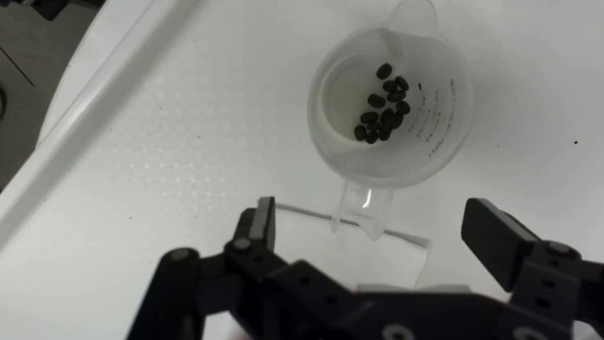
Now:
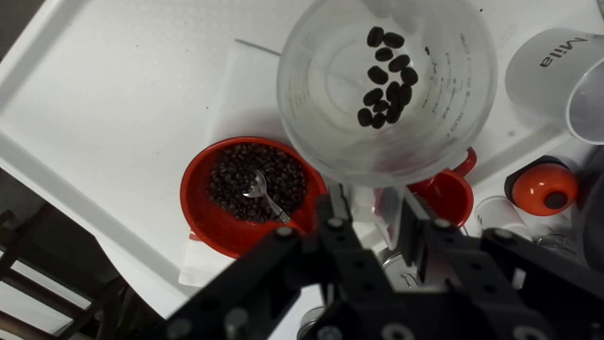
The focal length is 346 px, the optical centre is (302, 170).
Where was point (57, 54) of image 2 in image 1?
[30, 237]
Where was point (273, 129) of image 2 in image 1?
hidden
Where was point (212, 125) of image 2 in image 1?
hidden
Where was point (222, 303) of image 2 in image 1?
on the gripper
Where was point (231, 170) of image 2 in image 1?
out of view
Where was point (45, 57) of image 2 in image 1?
[13, 242]
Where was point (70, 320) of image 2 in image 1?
out of view
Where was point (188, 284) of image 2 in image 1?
out of view
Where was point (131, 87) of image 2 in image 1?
[124, 268]
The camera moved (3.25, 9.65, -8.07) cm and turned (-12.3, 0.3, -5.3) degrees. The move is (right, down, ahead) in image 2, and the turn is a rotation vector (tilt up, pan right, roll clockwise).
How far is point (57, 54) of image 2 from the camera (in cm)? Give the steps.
Same point in image 1: (30, 237)
Lens distortion: small
Corrected for the turn = (30, 237) rotated by (12.3, -0.3, 5.3) degrees = (28, 137)
Disparity in y = 137 - 54 = 83 px
Pixels from centre = 137 - 170 = -33 px
Depth = (focal length * move down - pixels from centre * move ahead) / disparity = (346 * 9.65 - (-33) * (-8.07)) / 83 = (3338.9 - 266.31) / 83 = 3072.59 / 83 = 37.0 cm
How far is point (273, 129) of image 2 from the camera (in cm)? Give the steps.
Same point in image 1: hidden, so can't triangulate
Depth ≈ 39.5 cm
